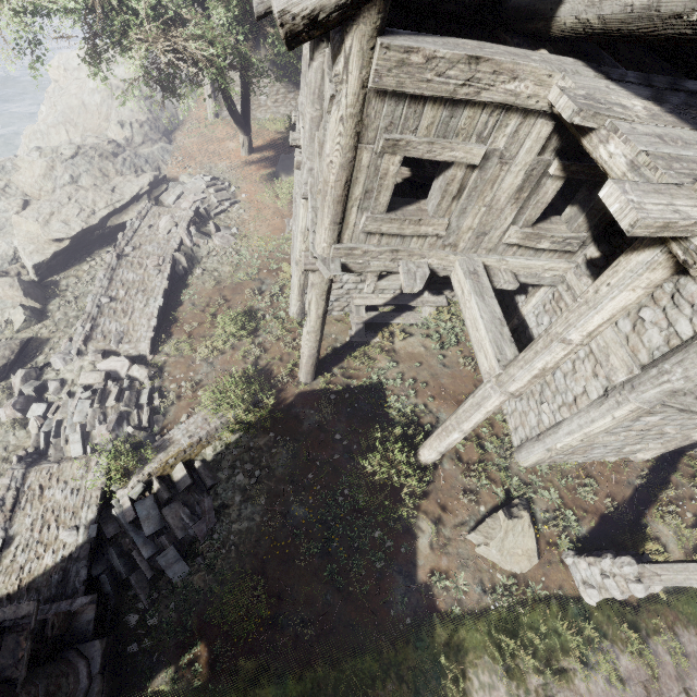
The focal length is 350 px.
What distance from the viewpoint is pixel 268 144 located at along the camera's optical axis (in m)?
18.1

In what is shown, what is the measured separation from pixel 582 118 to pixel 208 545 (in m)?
8.88

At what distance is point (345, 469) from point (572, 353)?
17.4 ft

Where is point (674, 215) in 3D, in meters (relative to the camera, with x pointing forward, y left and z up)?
(2.42, -2.27, 0.93)

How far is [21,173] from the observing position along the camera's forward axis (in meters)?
13.4

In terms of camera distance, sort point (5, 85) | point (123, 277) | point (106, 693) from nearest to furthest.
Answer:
point (106, 693) → point (123, 277) → point (5, 85)

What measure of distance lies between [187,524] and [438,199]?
7.77 m

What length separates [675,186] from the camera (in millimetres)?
2654

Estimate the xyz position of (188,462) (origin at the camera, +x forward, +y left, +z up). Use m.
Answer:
(8.13, 3.72, -2.66)

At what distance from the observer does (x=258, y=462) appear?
8023 mm

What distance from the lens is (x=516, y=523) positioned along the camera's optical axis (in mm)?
6738

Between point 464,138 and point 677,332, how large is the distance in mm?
3892

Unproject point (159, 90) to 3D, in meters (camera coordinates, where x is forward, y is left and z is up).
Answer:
(19.80, 10.73, 14.63)

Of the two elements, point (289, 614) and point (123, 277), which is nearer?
point (289, 614)

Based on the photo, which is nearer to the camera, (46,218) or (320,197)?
(320,197)

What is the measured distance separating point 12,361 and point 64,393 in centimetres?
213

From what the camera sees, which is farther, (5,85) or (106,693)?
(5,85)

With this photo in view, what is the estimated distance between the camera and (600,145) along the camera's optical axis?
10.9 ft

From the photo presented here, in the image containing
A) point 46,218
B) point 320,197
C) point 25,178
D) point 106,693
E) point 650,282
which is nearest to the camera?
point 650,282

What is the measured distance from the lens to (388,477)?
757cm

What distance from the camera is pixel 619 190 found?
253cm

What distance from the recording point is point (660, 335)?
16.3 feet

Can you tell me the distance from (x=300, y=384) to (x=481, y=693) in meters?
6.69
